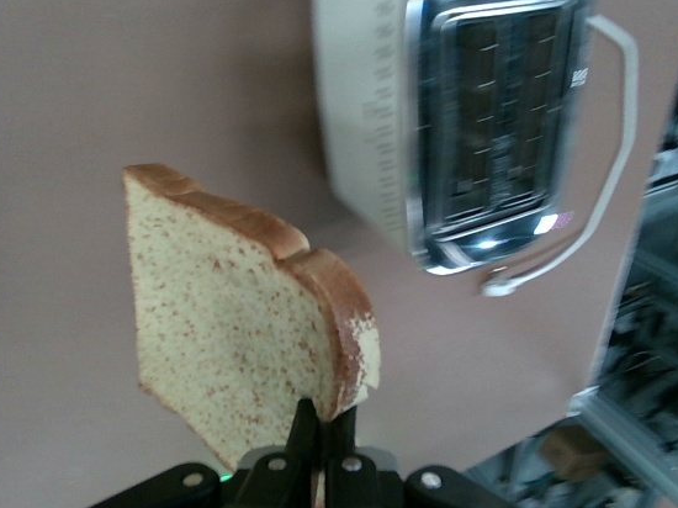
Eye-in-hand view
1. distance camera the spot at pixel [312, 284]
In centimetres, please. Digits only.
13.8
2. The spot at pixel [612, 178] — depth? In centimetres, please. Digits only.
69.4
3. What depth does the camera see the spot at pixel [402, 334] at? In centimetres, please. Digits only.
66.1
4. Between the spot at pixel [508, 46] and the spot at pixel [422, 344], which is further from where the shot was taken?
spot at pixel [422, 344]
